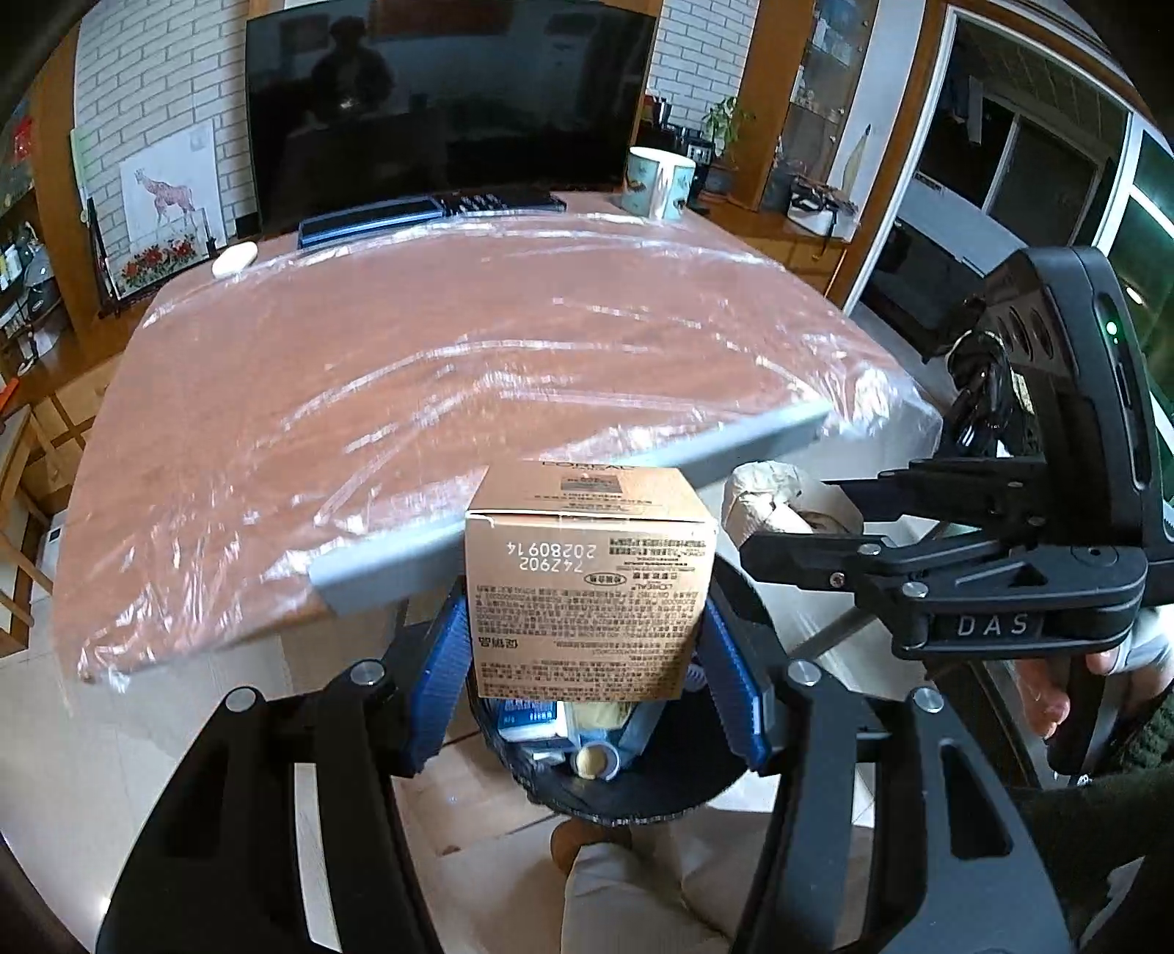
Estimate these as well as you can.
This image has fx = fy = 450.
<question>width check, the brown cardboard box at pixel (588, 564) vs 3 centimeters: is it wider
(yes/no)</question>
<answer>Yes.</answer>
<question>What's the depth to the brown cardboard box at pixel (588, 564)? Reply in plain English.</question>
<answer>In this image, the depth of the brown cardboard box at pixel (588, 564) is roughly 9.7 centimeters.</answer>
